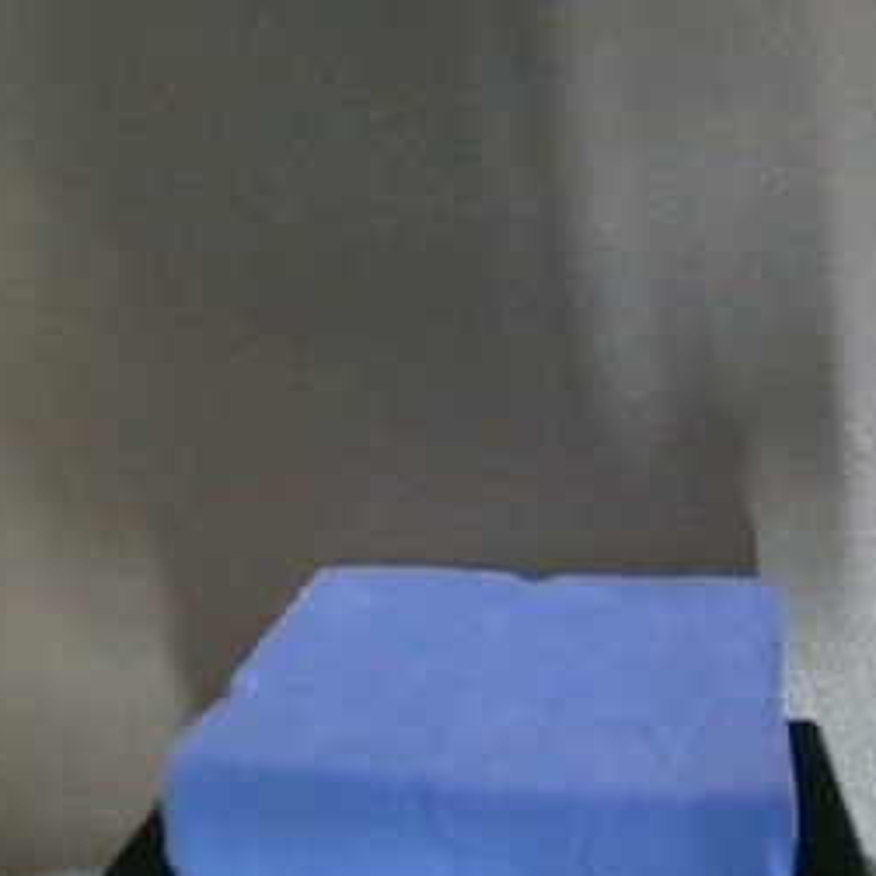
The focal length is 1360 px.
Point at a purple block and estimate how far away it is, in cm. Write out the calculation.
Position in the image: (479, 811)
Edges: (169, 842), (793, 842)
Span in pixels = 793 - 169 = 624 px
Physical span ≈ 5.5 cm
Distance = focal length * physical span / span in pixels = 1360 * 5.5 / 624 = 12.0 cm
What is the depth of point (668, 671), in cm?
14.3
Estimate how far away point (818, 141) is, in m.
0.176
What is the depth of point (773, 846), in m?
0.117
